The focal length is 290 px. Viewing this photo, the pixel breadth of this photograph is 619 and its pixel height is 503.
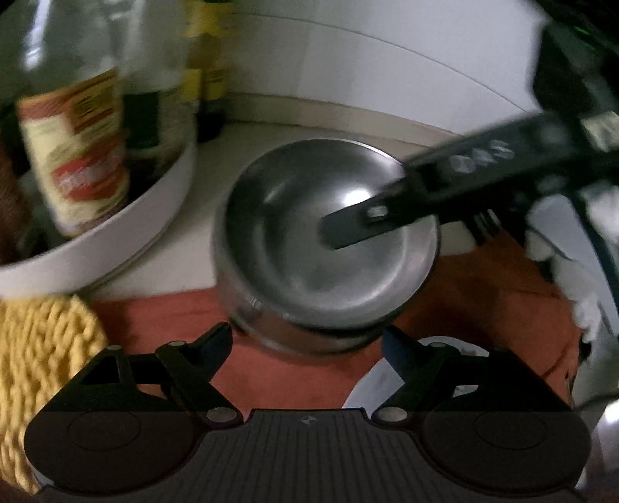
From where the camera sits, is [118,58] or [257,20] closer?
[118,58]

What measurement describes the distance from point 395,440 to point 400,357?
6.2 centimetres

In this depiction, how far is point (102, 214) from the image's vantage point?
5.78 inches

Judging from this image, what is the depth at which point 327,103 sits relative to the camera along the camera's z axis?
397 mm

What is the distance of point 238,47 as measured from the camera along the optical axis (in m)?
0.299

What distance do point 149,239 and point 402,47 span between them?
0.434 metres

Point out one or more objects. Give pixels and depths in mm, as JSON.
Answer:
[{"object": "red cloth", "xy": [271, 372], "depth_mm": 180}, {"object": "white plate", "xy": [368, 391], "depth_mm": 162}]

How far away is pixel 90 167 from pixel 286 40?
324mm

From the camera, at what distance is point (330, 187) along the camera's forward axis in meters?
0.169

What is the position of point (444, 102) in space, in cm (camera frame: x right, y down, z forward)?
(24.5, -29.4, 42.6)

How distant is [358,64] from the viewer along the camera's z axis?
0.354 m

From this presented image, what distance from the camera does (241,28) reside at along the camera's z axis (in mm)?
277

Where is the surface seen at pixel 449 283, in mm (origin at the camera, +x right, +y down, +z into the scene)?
(139, 19, 265)

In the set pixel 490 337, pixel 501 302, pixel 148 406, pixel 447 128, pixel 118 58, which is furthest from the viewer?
pixel 447 128

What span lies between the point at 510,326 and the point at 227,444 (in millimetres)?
304

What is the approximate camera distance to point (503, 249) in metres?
0.311

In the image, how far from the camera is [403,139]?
0.469 m

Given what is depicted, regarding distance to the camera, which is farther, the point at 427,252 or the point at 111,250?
the point at 111,250
